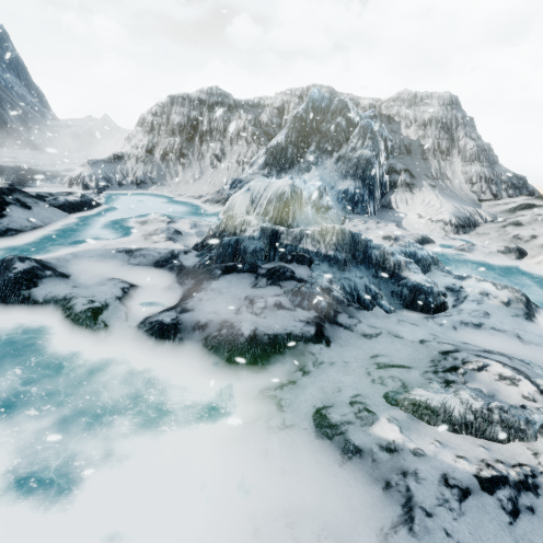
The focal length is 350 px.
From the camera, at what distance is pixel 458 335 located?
5.43m

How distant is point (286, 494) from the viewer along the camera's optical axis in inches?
117

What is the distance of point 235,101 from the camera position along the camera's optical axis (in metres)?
19.1

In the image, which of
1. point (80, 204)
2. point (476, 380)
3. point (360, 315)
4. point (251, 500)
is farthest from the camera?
point (80, 204)

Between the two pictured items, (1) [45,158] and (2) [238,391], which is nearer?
(2) [238,391]

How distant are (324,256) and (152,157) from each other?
46.2 feet

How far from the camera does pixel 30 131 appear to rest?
31272mm

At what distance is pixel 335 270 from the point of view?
6.27 meters

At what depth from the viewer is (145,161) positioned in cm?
1703

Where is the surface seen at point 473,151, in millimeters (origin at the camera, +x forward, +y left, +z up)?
(16190, -9507, 5682)

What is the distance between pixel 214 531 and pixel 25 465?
186cm

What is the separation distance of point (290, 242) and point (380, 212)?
8.50m

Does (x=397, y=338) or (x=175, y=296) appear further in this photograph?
(x=175, y=296)

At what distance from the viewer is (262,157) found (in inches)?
626

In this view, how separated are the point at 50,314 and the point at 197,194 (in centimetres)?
1153

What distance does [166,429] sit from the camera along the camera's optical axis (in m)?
3.72

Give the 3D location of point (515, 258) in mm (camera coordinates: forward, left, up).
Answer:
(9665, -6726, 377)

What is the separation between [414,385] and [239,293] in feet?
9.20

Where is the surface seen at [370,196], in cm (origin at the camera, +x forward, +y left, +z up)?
(1405, -402, 308)

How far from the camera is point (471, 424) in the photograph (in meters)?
3.43

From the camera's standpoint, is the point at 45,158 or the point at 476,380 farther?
the point at 45,158

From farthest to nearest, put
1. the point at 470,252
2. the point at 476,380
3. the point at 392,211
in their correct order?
the point at 392,211, the point at 470,252, the point at 476,380

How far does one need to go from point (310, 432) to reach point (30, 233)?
28.4 ft
